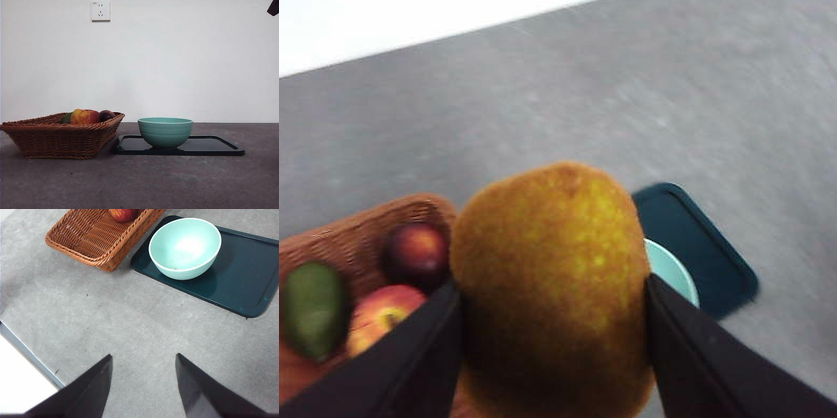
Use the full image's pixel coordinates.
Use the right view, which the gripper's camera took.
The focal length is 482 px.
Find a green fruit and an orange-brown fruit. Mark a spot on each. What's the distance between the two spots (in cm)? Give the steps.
Green fruit: pixel (312, 305), depth ≈ 39.6 cm
Orange-brown fruit: pixel (552, 286), depth ≈ 10.2 cm
Difference in the image plane ≈ 21.5 cm
Depth difference = 39.6 - 10.2 = 29.4 cm
Straight-line distance = √(difference in the image plane² + depth difference²) = √(21.5² + 29.4²) = 36.4 cm
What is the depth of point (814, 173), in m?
0.623
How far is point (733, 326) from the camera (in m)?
0.486
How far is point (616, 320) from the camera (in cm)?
10.5
